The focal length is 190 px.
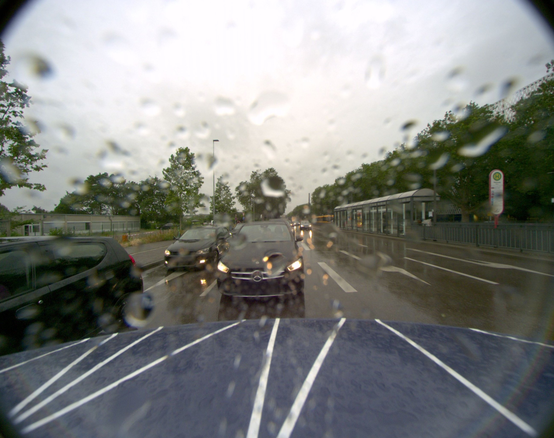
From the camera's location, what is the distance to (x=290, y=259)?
3950 millimetres

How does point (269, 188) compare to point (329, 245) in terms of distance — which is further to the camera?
point (269, 188)

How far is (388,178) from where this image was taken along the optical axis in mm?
39295

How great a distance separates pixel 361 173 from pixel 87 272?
211 ft

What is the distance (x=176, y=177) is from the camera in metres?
18.0

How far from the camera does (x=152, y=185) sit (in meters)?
59.2

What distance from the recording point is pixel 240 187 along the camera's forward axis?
59244 mm

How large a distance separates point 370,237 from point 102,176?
235 feet

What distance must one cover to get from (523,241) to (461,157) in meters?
29.9

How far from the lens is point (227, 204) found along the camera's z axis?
99.9 feet

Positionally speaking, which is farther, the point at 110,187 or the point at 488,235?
the point at 110,187

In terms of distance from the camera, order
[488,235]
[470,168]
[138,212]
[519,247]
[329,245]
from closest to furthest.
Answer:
[519,247] → [488,235] → [329,245] → [470,168] → [138,212]

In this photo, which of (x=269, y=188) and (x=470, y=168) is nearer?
(x=470, y=168)

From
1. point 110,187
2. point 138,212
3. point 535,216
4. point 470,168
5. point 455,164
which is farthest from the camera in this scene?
point 138,212

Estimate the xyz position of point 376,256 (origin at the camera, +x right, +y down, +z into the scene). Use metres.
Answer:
(4.14, 1.49, 8.20)

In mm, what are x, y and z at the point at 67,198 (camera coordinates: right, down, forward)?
(-59840, -6553, 55330)

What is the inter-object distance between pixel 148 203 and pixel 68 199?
26.7 meters

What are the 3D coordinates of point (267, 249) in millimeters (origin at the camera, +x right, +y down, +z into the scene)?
(-234, 651, 4489)

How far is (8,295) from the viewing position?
69.9 inches

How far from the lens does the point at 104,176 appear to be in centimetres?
5644

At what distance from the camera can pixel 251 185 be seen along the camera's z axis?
5832 centimetres

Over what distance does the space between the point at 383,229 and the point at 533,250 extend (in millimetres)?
10459

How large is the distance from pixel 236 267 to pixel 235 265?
53mm
